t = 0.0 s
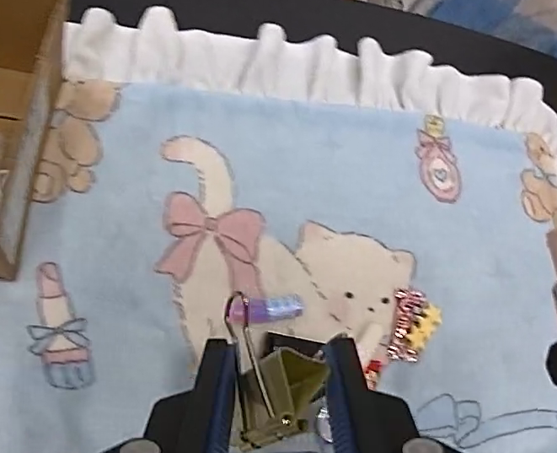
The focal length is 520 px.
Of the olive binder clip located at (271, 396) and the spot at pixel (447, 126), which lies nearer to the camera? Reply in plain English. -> Should be the olive binder clip located at (271, 396).
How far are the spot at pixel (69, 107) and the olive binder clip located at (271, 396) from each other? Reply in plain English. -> roughly 38.9 cm
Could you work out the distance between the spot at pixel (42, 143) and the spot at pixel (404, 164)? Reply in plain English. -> 35.1 cm or so.
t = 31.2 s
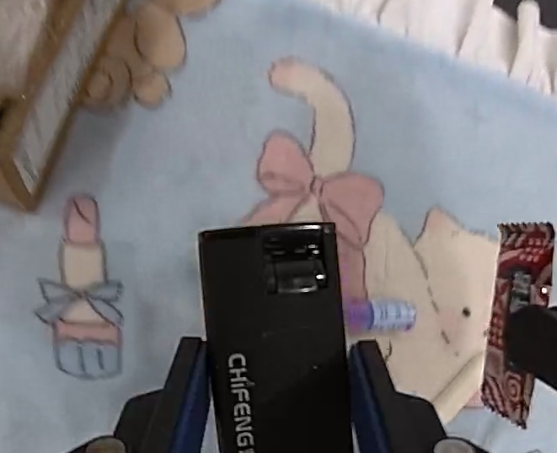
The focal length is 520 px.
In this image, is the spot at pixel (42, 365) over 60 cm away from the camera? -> no
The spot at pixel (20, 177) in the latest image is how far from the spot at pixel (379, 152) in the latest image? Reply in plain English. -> Straight line: 22.8 cm.
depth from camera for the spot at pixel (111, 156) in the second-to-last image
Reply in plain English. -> Depth: 42.4 cm.
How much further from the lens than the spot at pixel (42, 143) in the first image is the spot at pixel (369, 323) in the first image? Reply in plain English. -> Depth difference is 6.4 cm.
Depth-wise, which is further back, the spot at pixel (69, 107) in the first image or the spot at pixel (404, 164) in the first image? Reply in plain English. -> That would be the spot at pixel (404, 164) in the first image.
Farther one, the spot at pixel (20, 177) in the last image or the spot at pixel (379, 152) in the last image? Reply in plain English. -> The spot at pixel (379, 152) in the last image lies farther out.
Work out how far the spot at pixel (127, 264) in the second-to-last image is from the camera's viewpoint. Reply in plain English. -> It's 39.8 cm away.
